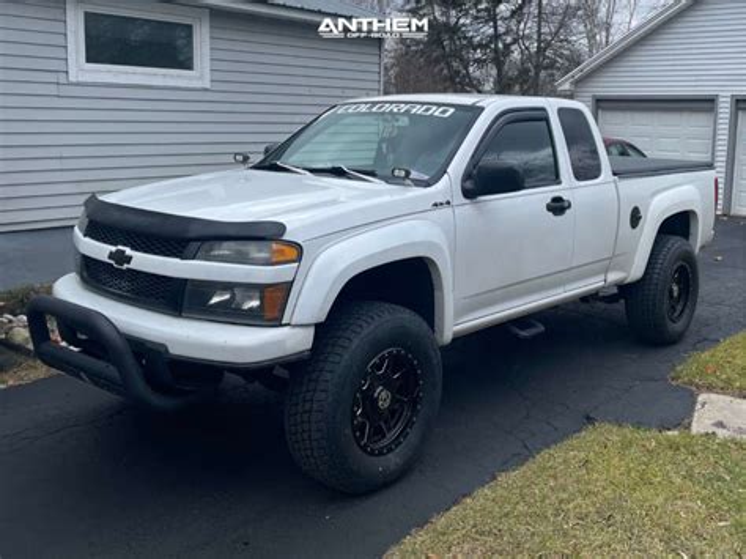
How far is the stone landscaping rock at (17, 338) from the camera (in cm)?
628.1
